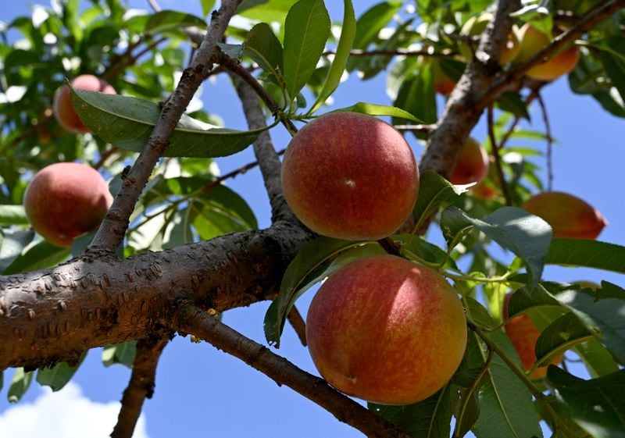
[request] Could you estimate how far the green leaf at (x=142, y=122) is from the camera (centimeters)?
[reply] 52.0
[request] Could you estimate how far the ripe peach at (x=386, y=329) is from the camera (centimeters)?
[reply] 46.0
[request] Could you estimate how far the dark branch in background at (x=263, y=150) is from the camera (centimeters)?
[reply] 68.8
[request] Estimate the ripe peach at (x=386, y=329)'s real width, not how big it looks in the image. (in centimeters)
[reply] 7.0
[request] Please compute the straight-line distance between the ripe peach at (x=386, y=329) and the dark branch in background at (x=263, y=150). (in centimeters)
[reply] 25.9
